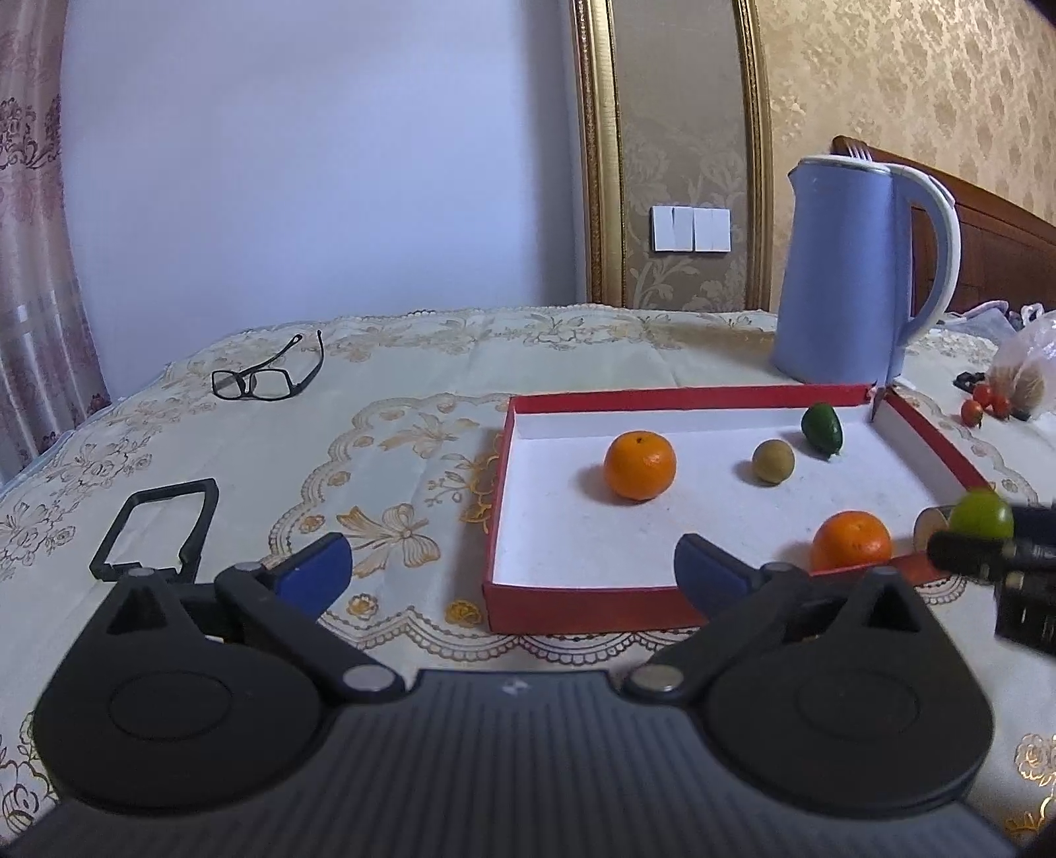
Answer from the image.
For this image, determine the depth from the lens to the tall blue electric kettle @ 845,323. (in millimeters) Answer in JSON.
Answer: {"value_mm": 389}
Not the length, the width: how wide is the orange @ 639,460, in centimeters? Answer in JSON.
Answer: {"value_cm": 4.4}
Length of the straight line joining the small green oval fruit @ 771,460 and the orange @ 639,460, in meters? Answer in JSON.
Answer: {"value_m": 0.094}
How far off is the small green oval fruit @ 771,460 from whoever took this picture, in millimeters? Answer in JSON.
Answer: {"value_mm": 286}
